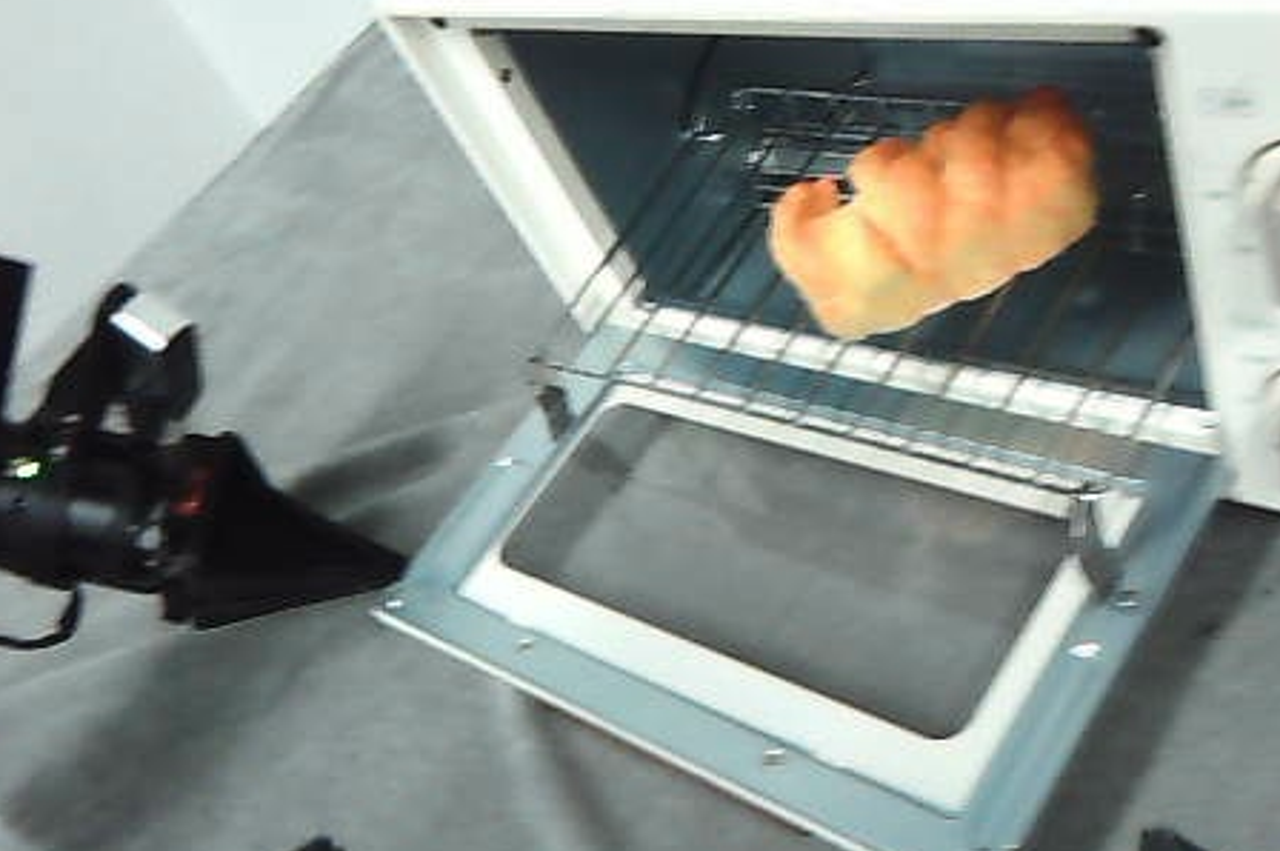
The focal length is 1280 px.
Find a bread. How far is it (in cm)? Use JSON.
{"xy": [955, 212], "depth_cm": 40.5}
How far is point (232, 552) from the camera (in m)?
0.514
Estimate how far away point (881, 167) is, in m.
0.414
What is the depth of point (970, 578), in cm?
46.8
